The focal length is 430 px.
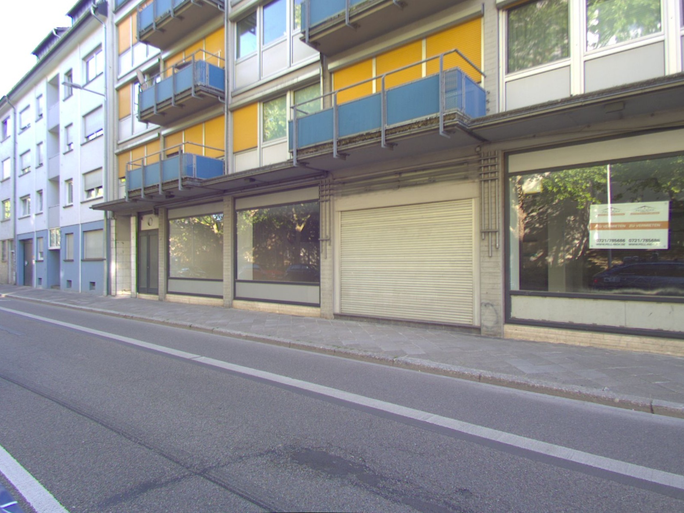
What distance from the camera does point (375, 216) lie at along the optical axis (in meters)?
9.80

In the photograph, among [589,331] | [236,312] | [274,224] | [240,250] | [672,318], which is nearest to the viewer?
[672,318]

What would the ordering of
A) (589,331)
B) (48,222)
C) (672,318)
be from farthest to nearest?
(48,222), (589,331), (672,318)

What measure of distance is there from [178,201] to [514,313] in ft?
37.9

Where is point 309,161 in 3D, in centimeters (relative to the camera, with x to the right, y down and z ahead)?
(-72, -204, 937)

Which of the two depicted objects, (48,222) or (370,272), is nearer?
(370,272)

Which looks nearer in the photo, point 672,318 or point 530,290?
point 672,318

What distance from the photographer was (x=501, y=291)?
26.3 feet

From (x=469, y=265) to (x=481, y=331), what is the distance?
1.23 meters

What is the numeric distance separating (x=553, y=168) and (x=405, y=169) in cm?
279

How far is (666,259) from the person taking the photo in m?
18.0

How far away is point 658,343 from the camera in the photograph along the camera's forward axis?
671 cm

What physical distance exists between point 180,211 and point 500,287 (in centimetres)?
1120

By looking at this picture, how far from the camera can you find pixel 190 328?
10.2 meters

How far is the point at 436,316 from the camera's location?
8.93 meters

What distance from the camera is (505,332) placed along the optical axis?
8.01 m

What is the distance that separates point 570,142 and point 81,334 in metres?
10.4

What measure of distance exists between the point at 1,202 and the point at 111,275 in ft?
64.7

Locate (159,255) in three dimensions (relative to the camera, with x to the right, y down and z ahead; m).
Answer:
(-6.81, -0.05, 15.48)

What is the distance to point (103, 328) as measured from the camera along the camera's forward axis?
33.1ft

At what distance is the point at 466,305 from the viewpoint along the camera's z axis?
27.9 feet

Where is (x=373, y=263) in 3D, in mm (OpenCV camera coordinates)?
(716, 164, 9836)

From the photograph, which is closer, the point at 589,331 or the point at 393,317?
the point at 589,331
